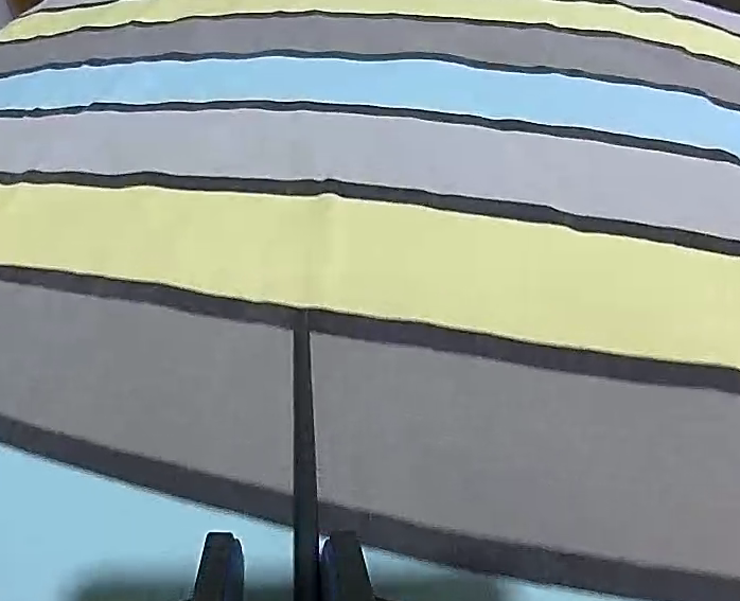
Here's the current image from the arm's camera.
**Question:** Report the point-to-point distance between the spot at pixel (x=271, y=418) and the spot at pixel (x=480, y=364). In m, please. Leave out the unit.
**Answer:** 0.050

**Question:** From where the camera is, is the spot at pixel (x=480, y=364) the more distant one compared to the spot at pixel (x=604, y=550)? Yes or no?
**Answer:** Yes

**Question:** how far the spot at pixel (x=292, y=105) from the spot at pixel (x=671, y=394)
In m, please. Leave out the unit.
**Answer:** 0.172

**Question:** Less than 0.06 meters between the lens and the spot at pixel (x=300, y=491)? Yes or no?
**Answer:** No

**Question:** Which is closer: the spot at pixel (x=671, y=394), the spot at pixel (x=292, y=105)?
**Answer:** spot at pixel (x=671, y=394)

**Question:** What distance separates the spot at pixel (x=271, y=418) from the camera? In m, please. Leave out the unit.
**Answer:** 0.144

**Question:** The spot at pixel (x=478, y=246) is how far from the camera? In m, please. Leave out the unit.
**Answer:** 0.180

